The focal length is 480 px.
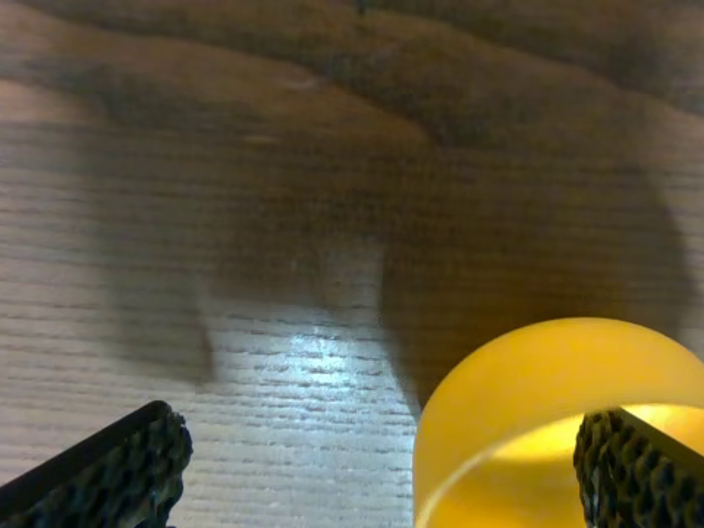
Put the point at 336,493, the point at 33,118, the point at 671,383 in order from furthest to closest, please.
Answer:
the point at 336,493, the point at 33,118, the point at 671,383

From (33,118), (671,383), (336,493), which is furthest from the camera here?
(336,493)

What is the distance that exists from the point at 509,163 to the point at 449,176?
0.039 feet

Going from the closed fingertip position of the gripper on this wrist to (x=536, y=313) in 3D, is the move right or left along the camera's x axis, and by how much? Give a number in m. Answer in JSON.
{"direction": "right", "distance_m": 0.034}

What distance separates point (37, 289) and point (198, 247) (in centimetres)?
3.7

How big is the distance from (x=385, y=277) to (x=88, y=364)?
0.070 meters

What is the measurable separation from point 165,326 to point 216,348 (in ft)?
0.039

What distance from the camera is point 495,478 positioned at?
0.367 ft

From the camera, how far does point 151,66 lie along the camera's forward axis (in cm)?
8.9

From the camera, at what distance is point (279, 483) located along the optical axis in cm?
12.1

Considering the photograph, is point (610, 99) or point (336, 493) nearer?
point (610, 99)

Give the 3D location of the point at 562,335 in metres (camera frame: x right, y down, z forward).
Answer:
(0.038, 0.013, 0.083)

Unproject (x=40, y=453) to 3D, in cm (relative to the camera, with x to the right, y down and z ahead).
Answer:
(-7.6, 4.6, 12.1)

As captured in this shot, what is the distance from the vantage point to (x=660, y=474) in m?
0.070

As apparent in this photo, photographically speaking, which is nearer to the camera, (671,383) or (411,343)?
(671,383)

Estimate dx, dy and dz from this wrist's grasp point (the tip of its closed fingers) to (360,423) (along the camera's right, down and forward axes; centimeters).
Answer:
(-0.4, 0.4, 1.9)

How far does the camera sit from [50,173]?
0.317 feet

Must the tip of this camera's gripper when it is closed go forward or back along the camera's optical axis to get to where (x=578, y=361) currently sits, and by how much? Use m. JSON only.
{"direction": "back", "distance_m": 0.019}

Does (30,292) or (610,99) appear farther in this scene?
(30,292)

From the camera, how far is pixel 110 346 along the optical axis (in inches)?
4.31

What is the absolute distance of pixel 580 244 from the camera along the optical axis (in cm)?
9.5

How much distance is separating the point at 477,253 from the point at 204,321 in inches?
2.38

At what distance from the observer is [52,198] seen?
0.322 ft

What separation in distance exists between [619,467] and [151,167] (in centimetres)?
10.4

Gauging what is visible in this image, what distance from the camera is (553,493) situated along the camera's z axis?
4.42 inches

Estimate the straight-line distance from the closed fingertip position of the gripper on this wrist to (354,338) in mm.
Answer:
21

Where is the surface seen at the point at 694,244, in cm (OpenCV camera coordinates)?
(7.2, -0.4, 9.4)
